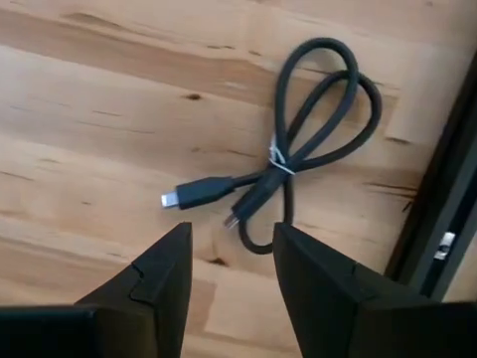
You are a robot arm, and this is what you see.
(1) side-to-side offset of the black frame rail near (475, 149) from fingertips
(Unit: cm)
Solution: Probably 11.2 cm right.
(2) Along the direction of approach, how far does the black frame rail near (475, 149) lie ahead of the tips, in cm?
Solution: 4.6 cm along the approach axis.
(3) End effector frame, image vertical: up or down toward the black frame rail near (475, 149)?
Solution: That's a move up.
